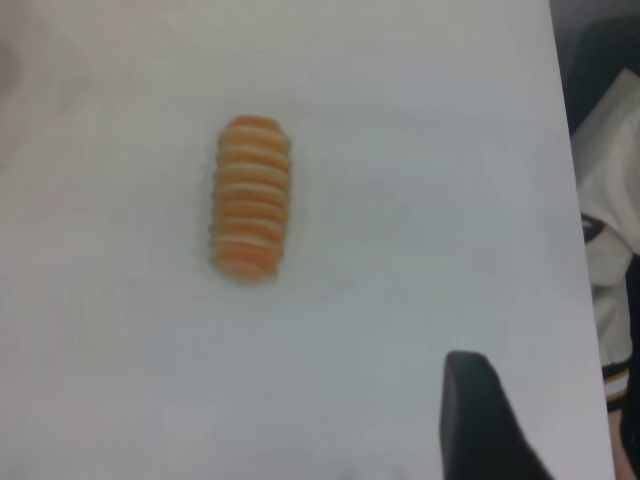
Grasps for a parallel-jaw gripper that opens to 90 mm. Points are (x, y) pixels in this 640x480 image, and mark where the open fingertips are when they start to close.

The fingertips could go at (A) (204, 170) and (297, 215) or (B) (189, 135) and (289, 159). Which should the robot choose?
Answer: A

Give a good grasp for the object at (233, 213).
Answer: [[200, 196], [300, 203]]

